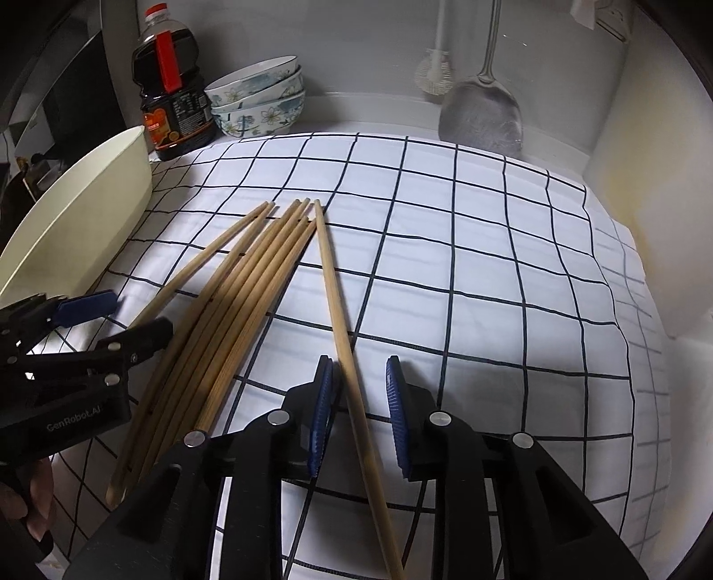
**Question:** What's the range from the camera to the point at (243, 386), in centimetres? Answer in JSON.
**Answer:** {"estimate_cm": 12.3}

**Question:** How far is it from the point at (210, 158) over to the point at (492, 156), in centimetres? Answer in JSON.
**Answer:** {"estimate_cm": 29.1}

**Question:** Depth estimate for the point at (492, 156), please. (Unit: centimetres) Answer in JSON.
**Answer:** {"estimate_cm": 20.5}

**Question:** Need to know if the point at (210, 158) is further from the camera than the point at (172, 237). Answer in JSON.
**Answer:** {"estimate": true}

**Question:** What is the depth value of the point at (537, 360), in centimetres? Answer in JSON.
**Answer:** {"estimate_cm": 12.7}

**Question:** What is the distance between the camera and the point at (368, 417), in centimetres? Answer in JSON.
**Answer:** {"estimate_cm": 11.7}

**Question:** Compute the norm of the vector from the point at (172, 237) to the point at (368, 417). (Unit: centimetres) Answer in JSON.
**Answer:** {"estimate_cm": 20.2}

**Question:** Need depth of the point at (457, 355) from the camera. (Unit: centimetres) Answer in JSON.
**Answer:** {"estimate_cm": 13.2}

